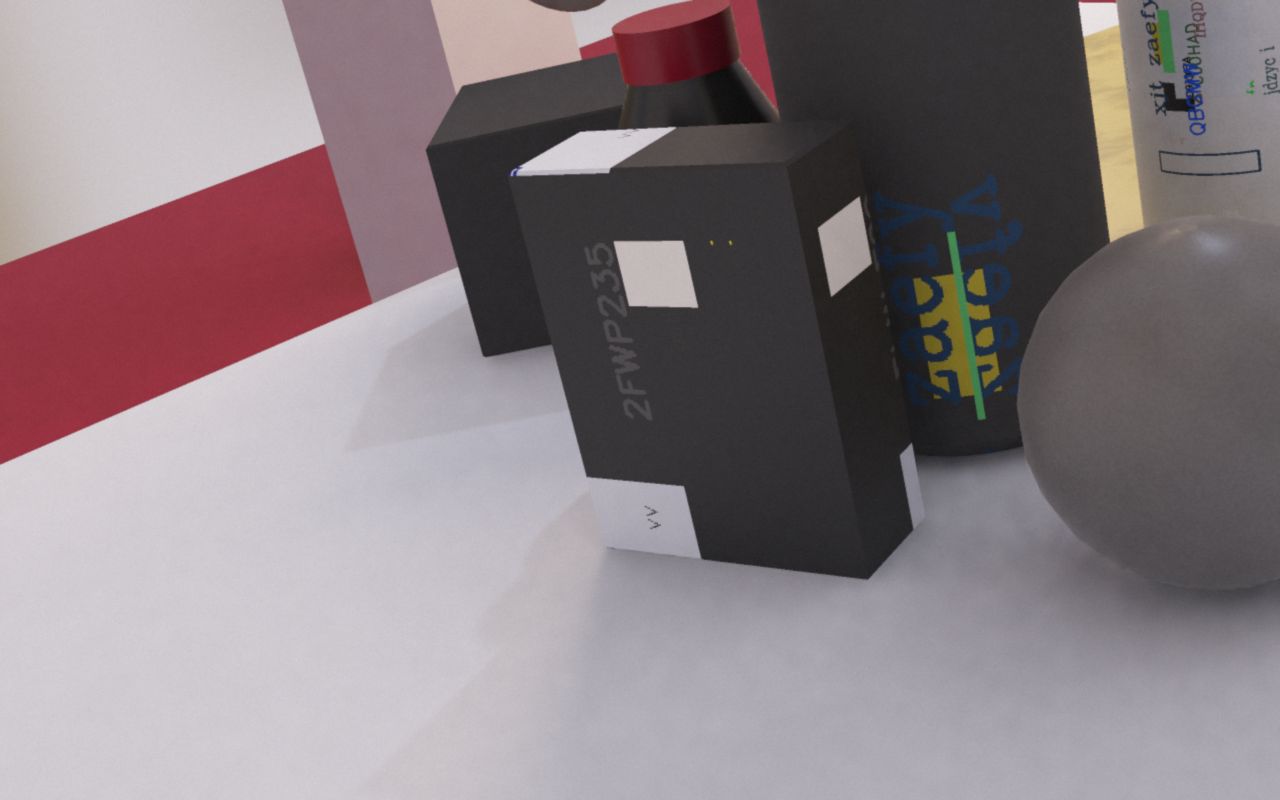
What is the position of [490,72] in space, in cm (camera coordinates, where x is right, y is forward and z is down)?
(-13.9, 168.0, -30.5)

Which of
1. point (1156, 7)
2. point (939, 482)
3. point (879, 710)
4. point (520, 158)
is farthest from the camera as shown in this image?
point (520, 158)

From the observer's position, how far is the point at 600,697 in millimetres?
367

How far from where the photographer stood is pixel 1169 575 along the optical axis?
33.5 centimetres

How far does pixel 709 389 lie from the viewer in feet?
1.267

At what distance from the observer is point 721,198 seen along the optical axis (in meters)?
0.362

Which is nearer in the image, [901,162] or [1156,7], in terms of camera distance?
[901,162]

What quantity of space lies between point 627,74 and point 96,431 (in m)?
0.243

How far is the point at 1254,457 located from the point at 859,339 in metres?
0.091

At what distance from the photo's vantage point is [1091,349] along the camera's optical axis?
32.6 centimetres

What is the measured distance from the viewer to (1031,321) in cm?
40.9

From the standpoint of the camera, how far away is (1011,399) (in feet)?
1.360

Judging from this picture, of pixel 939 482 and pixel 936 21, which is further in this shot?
pixel 939 482

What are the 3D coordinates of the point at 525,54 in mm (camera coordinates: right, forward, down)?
(-108, 1699, -325)

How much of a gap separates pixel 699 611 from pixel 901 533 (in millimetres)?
48

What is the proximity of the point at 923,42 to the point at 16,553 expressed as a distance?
0.954ft

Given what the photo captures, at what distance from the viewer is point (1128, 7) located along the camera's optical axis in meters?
0.461

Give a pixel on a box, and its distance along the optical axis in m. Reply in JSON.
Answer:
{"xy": [725, 342], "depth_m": 0.378}
